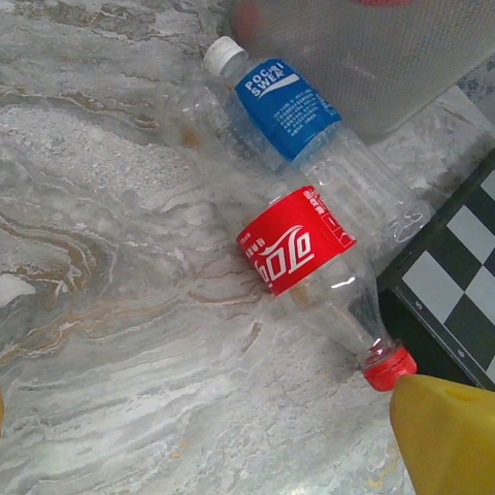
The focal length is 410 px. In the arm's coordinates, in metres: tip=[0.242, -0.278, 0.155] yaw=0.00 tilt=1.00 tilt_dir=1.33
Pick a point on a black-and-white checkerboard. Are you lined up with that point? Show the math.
Black-and-white checkerboard: at (472, 278)
Where the gripper would land if lowered straight down: (101, 440)
Error right in the picture ~ 0.253 m
Error up in the picture ~ 0.112 m
Picture right, in the arm's axes = (cos(yaw), sin(yaw)) = (cos(0.00), sin(0.00)) = (1.000, 0.000)
Picture up, in the arm's axes = (-sin(yaw), cos(yaw)) = (0.000, 1.000)
Move = error right * picture right + error up * picture up = 0.253 * (1.000, 0.000) + 0.112 * (0.000, 1.000) = (0.253, 0.112) m
Target = tip + move = (0.242, -0.278) + (0.253, 0.112) = (0.495, -0.166) m
Distance to move = sqrt(0.253**2 + 0.112**2) = 0.277 m
Lined up (within 0.02 m)? 0.277 >= 0.02, so no
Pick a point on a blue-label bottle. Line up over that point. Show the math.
Blue-label bottle: at (286, 107)
Where the gripper would land if lowered straight down: (101, 440)
Error right in the picture ~ 0.098 m
Error up in the picture ~ 0.214 m
Picture right, in the arm's axes = (cos(yaw), sin(yaw)) = (cos(0.00), sin(0.00)) = (1.000, 0.000)
Picture up, in the arm's axes = (-sin(yaw), cos(yaw)) = (0.000, 1.000)
Move = error right * picture right + error up * picture up = 0.098 * (1.000, 0.000) + 0.214 * (0.000, 1.000) = (0.098, 0.214) m
Target = tip + move = (0.242, -0.278) + (0.098, 0.214) = (0.340, -0.064) m
Distance to move = sqrt(0.098**2 + 0.214**2) = 0.235 m
Lined up before moving (within 0.02 m)? 0.235 >= 0.02, so no
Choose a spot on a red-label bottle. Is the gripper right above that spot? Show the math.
Red-label bottle: at (297, 239)
Where the gripper would land if lowered straight down: (101, 440)
Error right in the picture ~ 0.093 m
Error up in the picture ~ 0.105 m
Picture right, in the arm's axes = (cos(yaw), sin(yaw)) = (cos(0.00), sin(0.00)) = (1.000, 0.000)
Picture up, in the arm's axes = (-sin(yaw), cos(yaw)) = (0.000, 1.000)
Move = error right * picture right + error up * picture up = 0.093 * (1.000, 0.000) + 0.105 * (0.000, 1.000) = (0.093, 0.105) m
Target = tip + move = (0.242, -0.278) + (0.093, 0.105) = (0.335, -0.173) m
Distance to move = sqrt(0.093**2 + 0.105**2) = 0.140 m
Lined up (within 0.02 m)? 0.140 >= 0.02, so no
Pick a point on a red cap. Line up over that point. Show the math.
Red cap: at (391, 368)
Where the gripper would land if lowered straight down: (101, 440)
Error right in the picture ~ 0.156 m
Error up in the picture ~ 0.039 m
Picture right, in the arm's axes = (cos(yaw), sin(yaw)) = (cos(0.00), sin(0.00)) = (1.000, 0.000)
Picture up, in the arm's axes = (-sin(yaw), cos(yaw)) = (0.000, 1.000)
Move = error right * picture right + error up * picture up = 0.156 * (1.000, 0.000) + 0.039 * (0.000, 1.000) = (0.156, 0.039) m
Target = tip + move = (0.242, -0.278) + (0.156, 0.039) = (0.398, -0.239) m
Distance to move = sqrt(0.156**2 + 0.039**2) = 0.161 m
Lined up before moving (within 0.02 m)? 0.161 >= 0.02, so no
